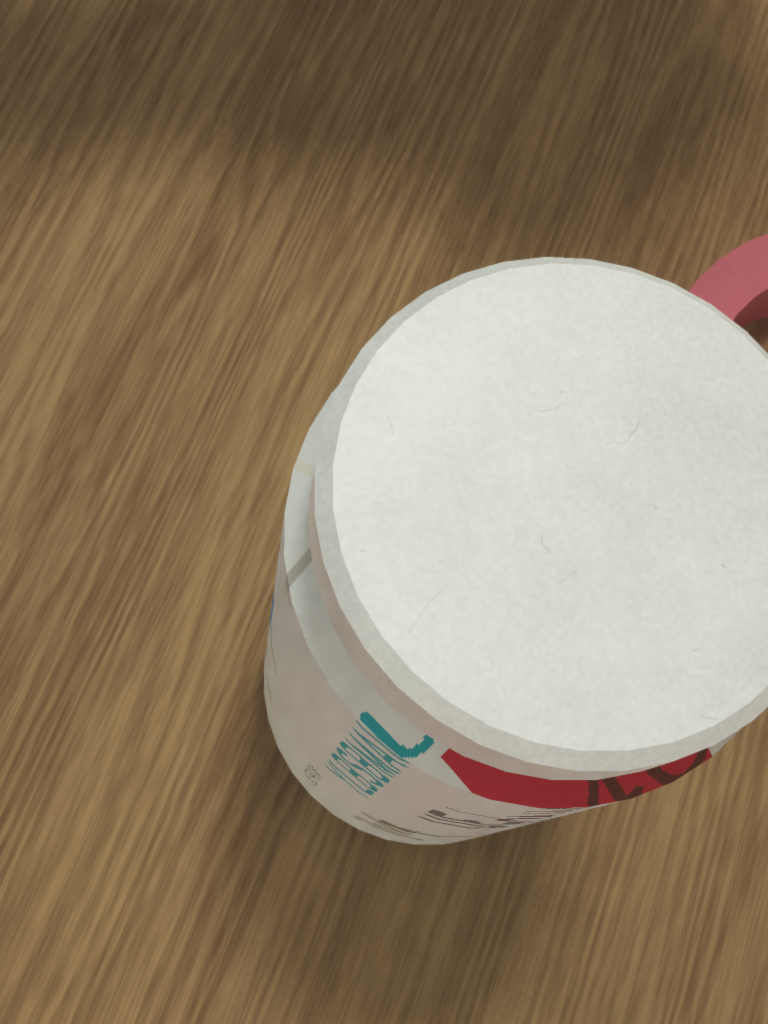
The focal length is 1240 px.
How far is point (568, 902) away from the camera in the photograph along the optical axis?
263 mm

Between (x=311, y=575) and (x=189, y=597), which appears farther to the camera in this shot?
(x=189, y=597)

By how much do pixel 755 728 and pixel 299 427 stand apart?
124 mm

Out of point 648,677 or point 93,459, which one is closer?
point 648,677

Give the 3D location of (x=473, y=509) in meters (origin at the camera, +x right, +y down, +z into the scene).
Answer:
(0.010, 0.000, 0.143)

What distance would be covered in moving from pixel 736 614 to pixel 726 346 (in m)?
0.03

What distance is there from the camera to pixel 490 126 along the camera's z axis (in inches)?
12.56

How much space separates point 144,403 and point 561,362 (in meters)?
0.16

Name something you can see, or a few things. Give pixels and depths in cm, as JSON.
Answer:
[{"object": "jar", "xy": [524, 554], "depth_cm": 14.3}]

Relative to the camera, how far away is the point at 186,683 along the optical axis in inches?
10.54

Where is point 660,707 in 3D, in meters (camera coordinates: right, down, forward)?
(0.031, 0.022, 0.139)

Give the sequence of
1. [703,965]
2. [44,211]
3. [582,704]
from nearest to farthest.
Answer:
[582,704] < [703,965] < [44,211]

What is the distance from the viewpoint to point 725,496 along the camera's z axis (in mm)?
148

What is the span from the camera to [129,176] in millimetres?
303

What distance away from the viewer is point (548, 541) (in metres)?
0.14

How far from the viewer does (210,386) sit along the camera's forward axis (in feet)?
0.95

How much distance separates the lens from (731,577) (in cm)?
14.5

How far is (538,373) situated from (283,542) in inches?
1.59
